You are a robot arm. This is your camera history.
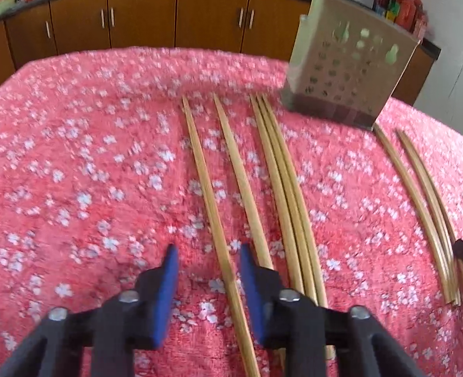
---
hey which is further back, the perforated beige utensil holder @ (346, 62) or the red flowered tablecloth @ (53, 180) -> perforated beige utensil holder
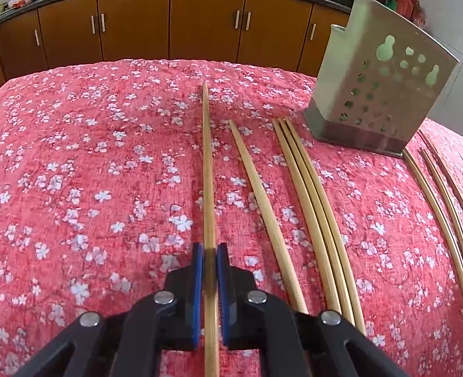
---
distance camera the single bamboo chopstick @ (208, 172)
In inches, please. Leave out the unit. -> 6.4
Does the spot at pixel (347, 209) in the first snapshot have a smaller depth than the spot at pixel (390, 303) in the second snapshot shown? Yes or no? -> No.
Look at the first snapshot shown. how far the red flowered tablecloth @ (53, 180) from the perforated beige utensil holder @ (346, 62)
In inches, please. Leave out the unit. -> 11.5
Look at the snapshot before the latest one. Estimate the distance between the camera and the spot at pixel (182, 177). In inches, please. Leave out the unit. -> 6.7
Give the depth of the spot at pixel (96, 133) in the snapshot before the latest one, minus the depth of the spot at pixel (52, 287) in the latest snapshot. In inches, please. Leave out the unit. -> 3.5
